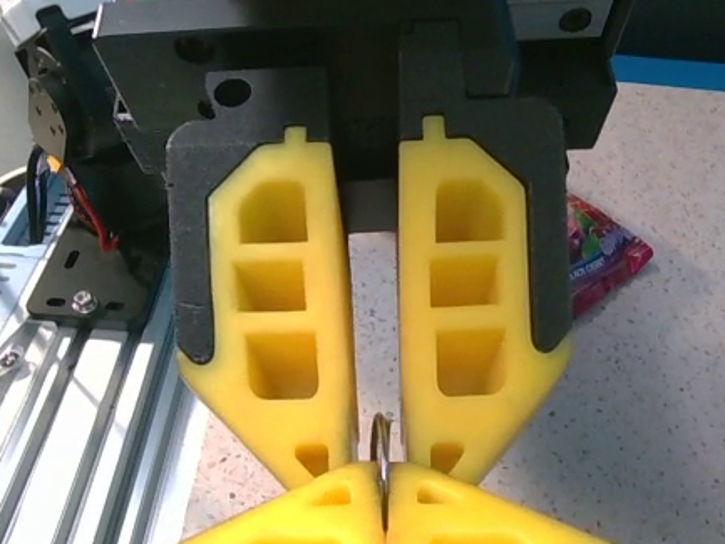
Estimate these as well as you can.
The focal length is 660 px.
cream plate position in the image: not found
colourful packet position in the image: (601, 248)
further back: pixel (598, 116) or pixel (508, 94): pixel (598, 116)
